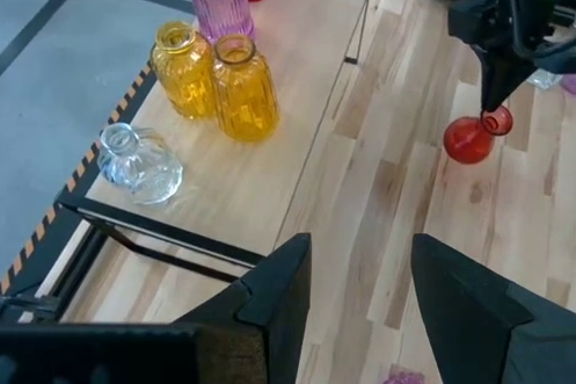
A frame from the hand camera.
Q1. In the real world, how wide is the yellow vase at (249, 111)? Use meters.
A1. 0.052 m

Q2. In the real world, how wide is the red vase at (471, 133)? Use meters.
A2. 0.056 m

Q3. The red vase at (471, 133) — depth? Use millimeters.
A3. 500 mm

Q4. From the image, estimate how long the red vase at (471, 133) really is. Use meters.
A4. 0.092 m

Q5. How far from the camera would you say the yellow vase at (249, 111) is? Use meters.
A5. 0.371 m

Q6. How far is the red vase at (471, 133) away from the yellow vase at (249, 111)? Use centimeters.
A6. 29.6 cm

